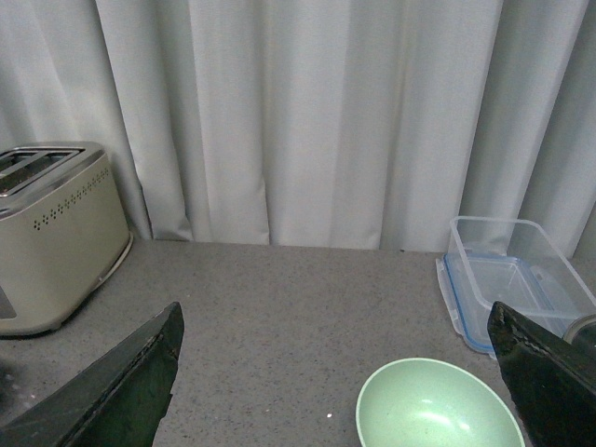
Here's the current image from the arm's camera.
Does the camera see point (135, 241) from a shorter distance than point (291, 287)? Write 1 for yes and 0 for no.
0
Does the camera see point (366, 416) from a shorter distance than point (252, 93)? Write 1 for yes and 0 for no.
1
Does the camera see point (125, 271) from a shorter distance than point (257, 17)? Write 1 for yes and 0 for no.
0
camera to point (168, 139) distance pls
It's roughly 0.563 metres from the lens.
